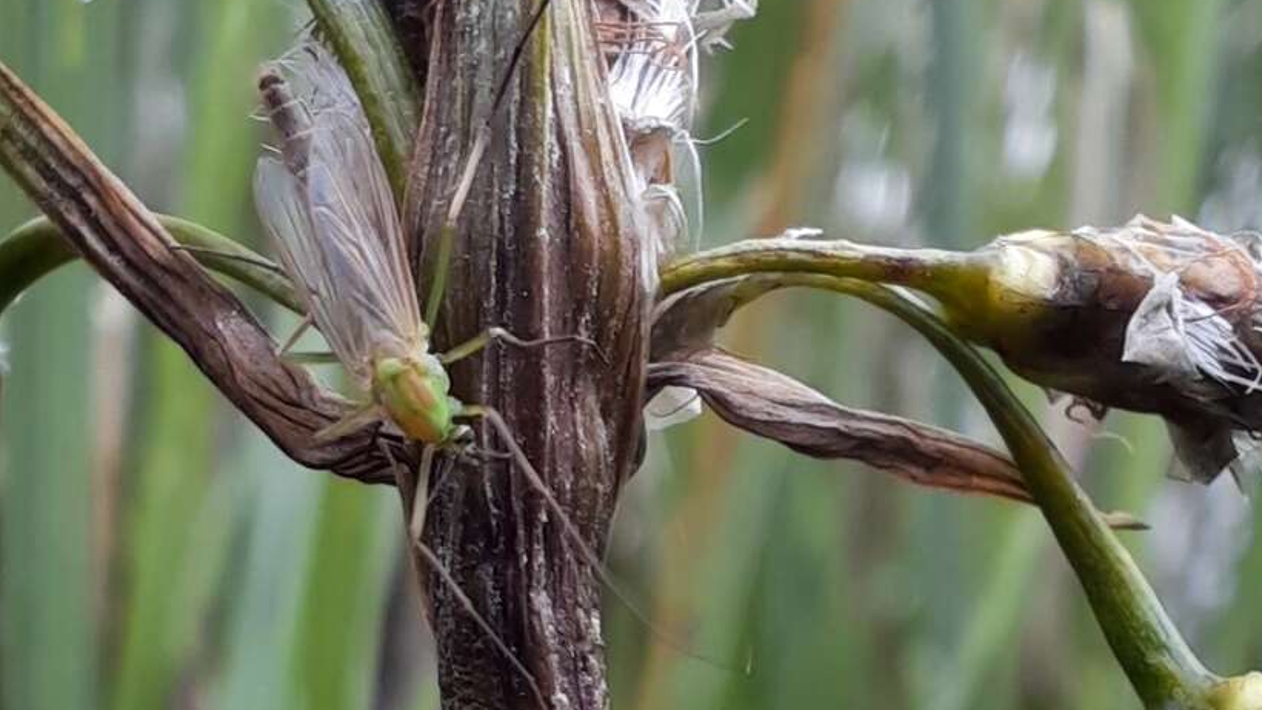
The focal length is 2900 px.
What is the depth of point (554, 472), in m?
0.067
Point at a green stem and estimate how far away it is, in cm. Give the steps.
Pixel: (1010, 418)
Endpoints: (796, 241), (1211, 683)
Apparent size = √((1211 − 796)² + (683 − 241)²) = 606 px
Actual size ≈ 1.5 cm
Distance from the camera = focal length × actual size ÷ apparent size = 2900 × 1.5 ÷ 606 = 7.2 cm
